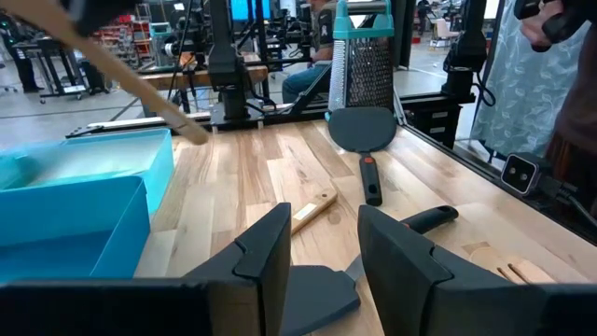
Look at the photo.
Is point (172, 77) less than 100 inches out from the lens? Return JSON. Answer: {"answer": true}
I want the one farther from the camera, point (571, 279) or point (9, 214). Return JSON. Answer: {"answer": "point (9, 214)"}
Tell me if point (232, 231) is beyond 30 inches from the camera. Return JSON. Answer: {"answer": false}
